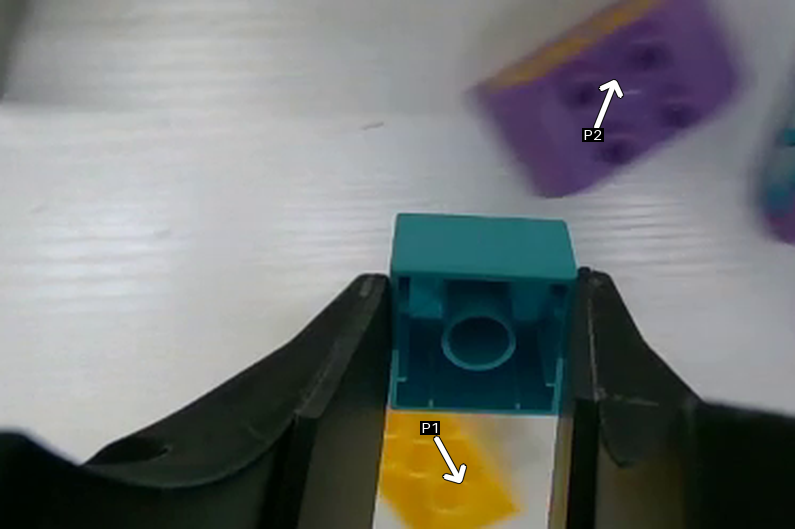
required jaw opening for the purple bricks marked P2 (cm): 3
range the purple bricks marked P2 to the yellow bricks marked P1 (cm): 12
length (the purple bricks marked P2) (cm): 6
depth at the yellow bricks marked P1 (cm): 23
